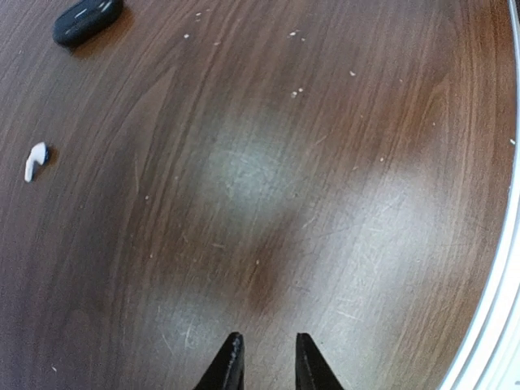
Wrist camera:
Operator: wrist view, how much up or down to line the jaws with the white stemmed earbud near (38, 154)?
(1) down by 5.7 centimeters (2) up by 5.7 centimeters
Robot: (2) up by 5.7 centimeters
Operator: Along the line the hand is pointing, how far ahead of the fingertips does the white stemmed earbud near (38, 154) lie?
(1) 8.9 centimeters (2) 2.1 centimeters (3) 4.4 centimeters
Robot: (1) 8.9 centimeters
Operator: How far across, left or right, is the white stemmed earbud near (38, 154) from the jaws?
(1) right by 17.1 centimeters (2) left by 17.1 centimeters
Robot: (2) left by 17.1 centimeters
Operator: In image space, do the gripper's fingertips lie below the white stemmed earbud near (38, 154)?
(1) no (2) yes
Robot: (2) yes
